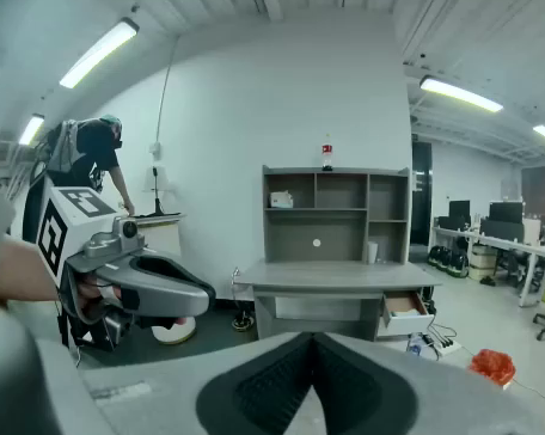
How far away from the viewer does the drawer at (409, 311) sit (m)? 0.612 m
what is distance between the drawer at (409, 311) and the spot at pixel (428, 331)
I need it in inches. 37.3 in
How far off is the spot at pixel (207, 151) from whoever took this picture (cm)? 134.8 cm
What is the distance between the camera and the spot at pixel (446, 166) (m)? 2.912 m
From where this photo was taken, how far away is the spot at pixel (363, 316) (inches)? 37.7 in
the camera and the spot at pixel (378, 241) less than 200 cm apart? Yes
